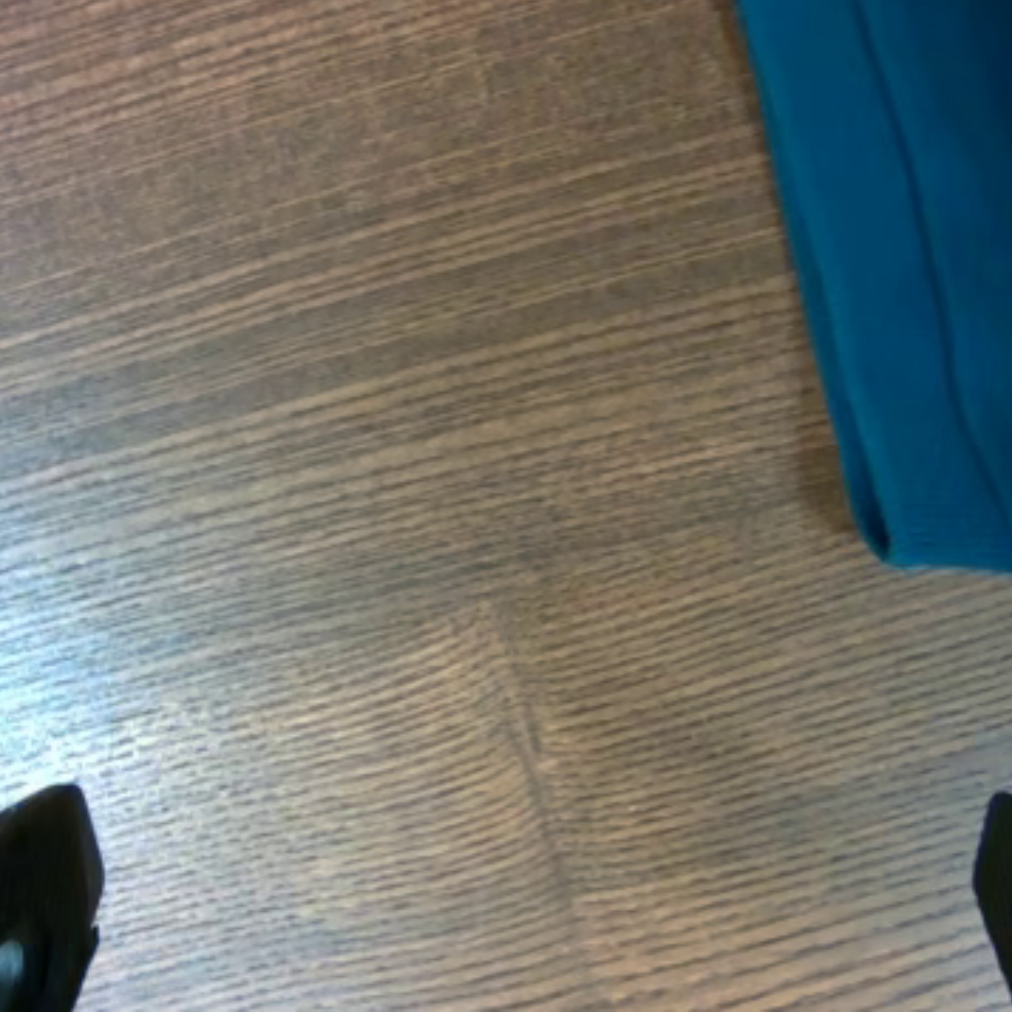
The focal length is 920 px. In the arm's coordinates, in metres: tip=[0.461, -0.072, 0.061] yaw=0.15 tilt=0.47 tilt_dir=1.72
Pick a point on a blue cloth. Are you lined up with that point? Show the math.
Blue cloth: pixel (942, 92)
Going straight down, the gripper lands at: (558, 709)
Error right in the image ≈ 0.066 m
Error up in the image ≈ 0.107 m
Image right, in the arm's axes = (cos(yaw), sin(yaw)) = (cos(0.15), sin(0.15)) = (0.989, 0.149)
Image up, in the arm's axes = (-sin(yaw), cos(yaw)) = (-0.149, 0.989)
Move = error right · image right + error up · image up = 0.066 · (0.989, 0.149) + 0.107 · (-0.149, 0.989) = (0.049, 0.116) m
New position = tip + move = (0.461, -0.072) + (0.049, 0.116) = (0.510, 0.044) m
Distance to move = √(0.049² + 0.116²) = 0.126 m
Lined up (within 0.02 m)? 0.126 ≥ 0.02, so no
